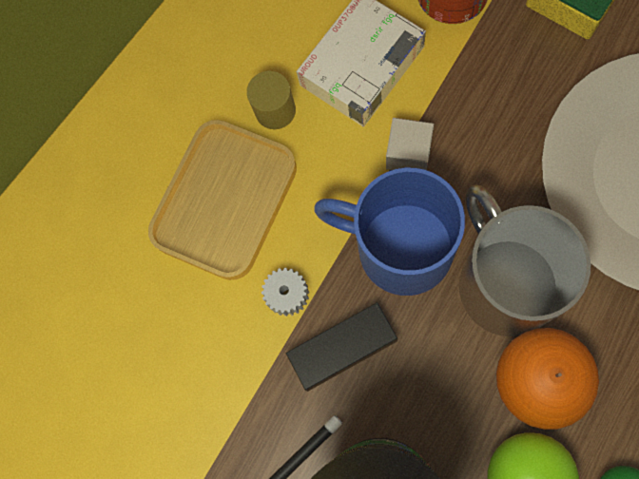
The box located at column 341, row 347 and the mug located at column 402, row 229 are 115mm apart.
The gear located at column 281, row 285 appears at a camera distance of 615mm.
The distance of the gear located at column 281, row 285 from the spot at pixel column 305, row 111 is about 164mm.
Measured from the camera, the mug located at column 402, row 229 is 636mm away.
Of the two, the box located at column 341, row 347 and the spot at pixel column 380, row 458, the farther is the box located at column 341, row 347.
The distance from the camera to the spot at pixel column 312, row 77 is 648mm.
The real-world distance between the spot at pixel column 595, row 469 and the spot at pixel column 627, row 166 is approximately 254mm.
